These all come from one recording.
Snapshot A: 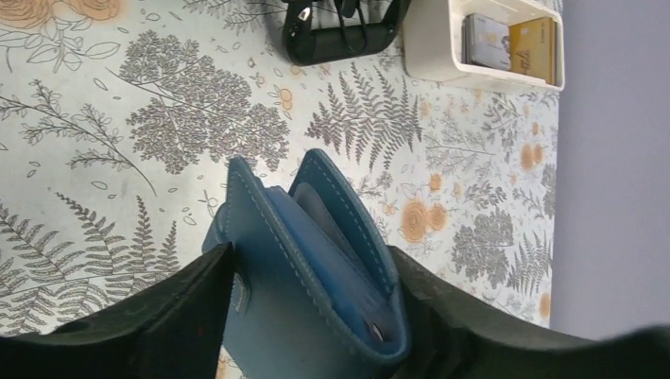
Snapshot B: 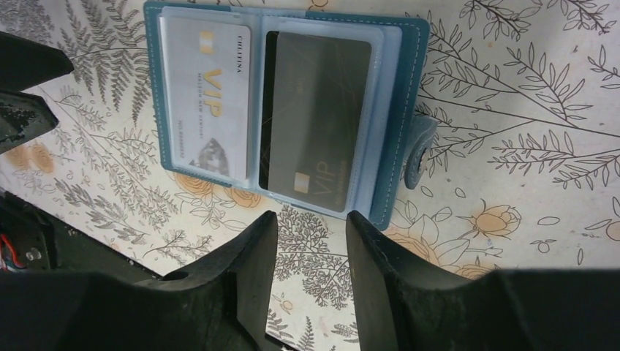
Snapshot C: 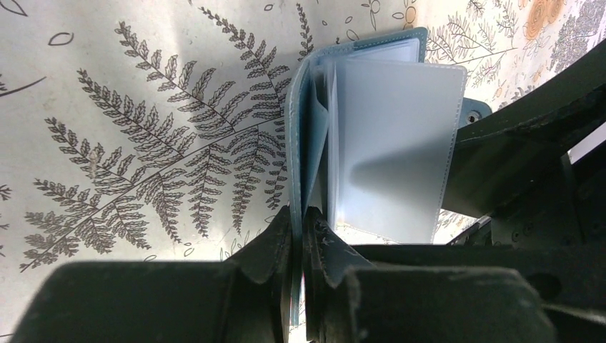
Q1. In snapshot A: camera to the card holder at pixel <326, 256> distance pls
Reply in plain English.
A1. It's 4.6 inches away.

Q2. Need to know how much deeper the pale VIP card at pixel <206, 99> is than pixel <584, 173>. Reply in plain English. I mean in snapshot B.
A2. About 1.8 inches further away.

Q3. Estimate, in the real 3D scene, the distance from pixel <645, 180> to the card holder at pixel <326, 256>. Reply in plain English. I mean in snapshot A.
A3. The distance is about 26.9 inches.

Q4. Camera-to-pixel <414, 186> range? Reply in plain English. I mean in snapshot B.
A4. Around 6.4 inches.

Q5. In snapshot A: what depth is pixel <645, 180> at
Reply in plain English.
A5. Somewhere near 24.4 inches.

